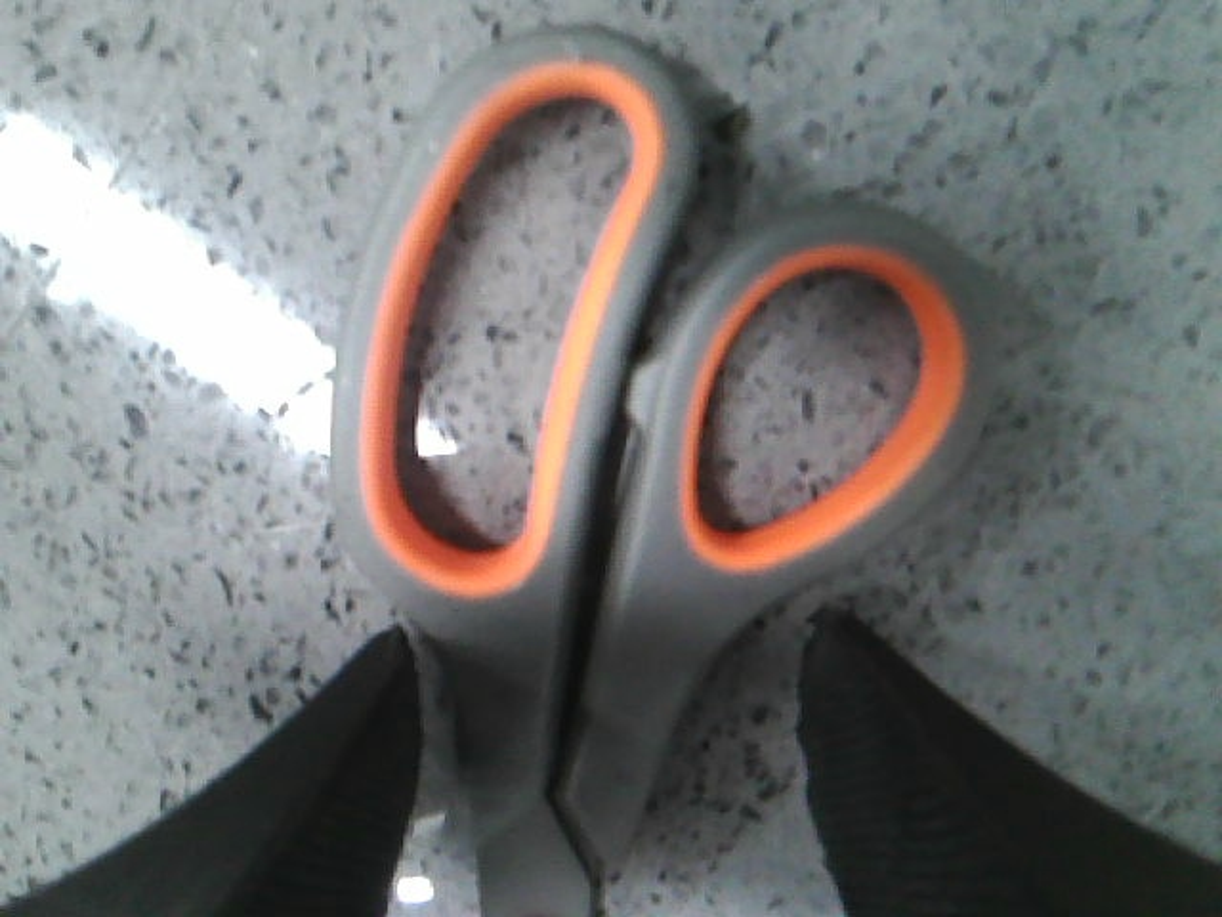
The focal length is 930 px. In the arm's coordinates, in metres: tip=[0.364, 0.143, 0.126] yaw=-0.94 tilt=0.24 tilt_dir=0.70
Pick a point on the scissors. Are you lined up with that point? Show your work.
Scissors: pixel (569, 673)
Where the gripper would land: (623, 683)
Gap right in the image ≈ -0.007 m
Gap up in the image ≈ 0.000 m
Image right, in the arm's axes = (cos(yaw), sin(yaw)) = (cos(-0.94), sin(-0.94)) = (0.590, -0.808)
Image up, in the arm's axes = (-sin(yaw), cos(yaw)) = (0.808, 0.590)
Move = gap right · image right + gap up · image up = -0.007 · (0.590, -0.808) + 0.000 · (0.808, 0.590) = (-0.004, 0.006) m
New position = tip + move = (0.364, 0.143) + (-0.004, 0.006) = (0.360, 0.149) m
Distance to move = √((-0.004)² + 0.006²) = 0.007 m
Lined up (within 0.02 m)? 0.007 < 0.02, so yes
